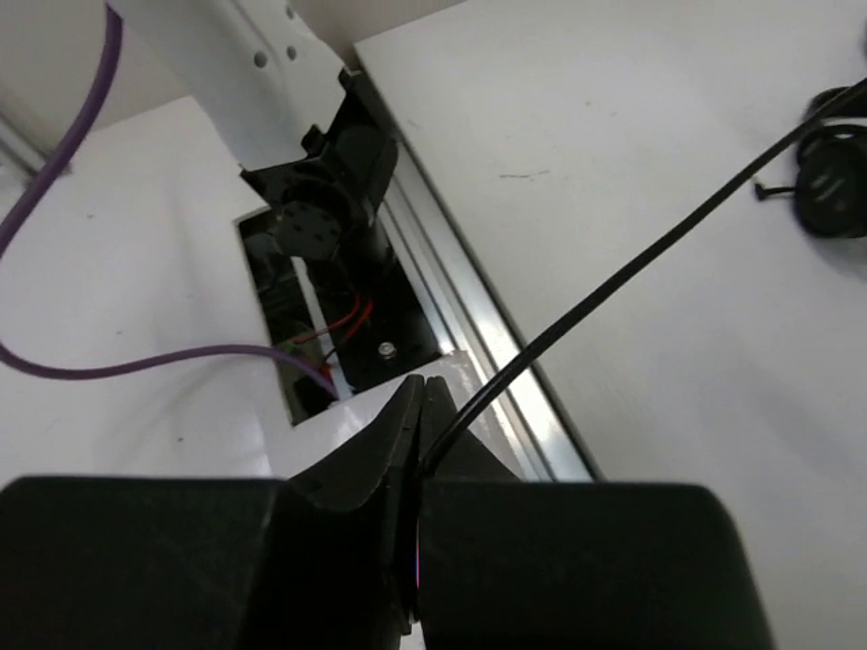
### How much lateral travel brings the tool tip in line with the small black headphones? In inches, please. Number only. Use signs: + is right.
10

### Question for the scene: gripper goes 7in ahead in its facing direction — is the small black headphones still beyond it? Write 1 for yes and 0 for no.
1

